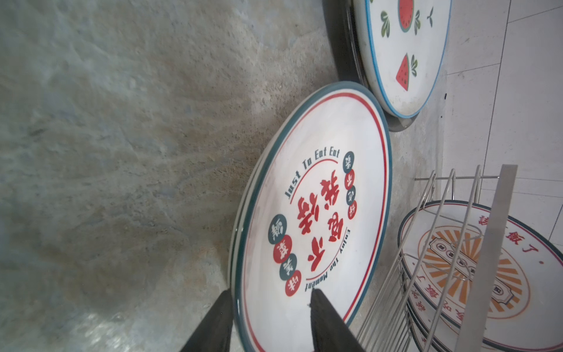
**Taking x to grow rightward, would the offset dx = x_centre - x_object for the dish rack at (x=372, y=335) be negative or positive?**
negative

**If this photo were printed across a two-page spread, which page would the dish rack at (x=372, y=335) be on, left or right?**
right

